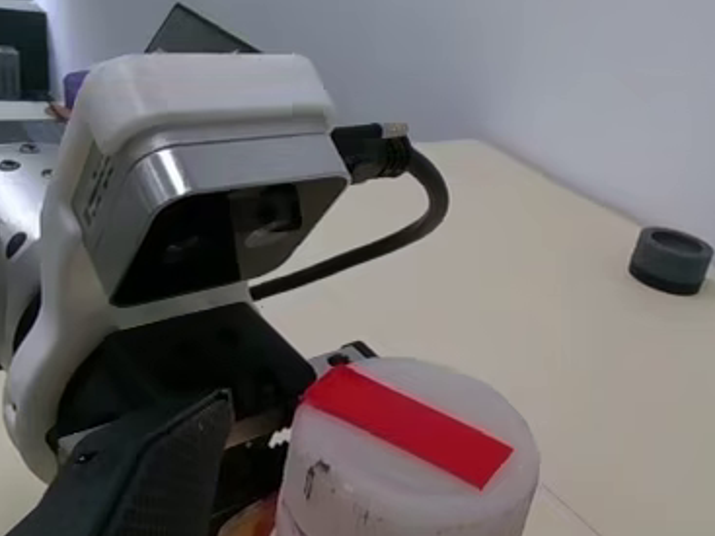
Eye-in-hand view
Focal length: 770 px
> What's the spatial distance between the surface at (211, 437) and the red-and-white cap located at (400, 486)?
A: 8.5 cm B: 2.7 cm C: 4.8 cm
B
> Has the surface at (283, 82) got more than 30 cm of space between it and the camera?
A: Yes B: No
B
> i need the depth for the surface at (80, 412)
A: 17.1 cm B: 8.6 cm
A
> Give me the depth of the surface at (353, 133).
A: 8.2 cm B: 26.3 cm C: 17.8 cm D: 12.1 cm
C
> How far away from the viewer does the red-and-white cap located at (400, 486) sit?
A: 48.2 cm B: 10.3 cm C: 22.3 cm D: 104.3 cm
B
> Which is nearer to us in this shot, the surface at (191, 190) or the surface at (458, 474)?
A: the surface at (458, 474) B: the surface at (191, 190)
A
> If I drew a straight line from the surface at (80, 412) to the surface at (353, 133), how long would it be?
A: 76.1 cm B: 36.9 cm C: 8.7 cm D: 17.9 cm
C
